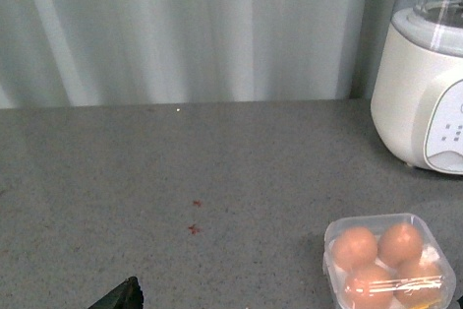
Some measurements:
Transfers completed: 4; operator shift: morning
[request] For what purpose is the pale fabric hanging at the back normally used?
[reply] Covering a window or screening an area
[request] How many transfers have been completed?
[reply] 4 transfers
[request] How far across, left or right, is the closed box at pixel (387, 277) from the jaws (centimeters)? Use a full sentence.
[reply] With respect to the gripper tips, the lateral displacement of the closed box at pixel (387, 277) is 9.3 centimeters to the right.
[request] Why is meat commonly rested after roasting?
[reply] Resting allows the juices to redistribute, so that the meat stays moist when it is carved.
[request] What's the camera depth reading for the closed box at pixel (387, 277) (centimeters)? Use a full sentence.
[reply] The scene depth at the closed box at pixel (387, 277) is 32.5 centimeters.
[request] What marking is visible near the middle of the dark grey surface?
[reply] Small reddish spots
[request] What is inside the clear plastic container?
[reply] Brown eggs
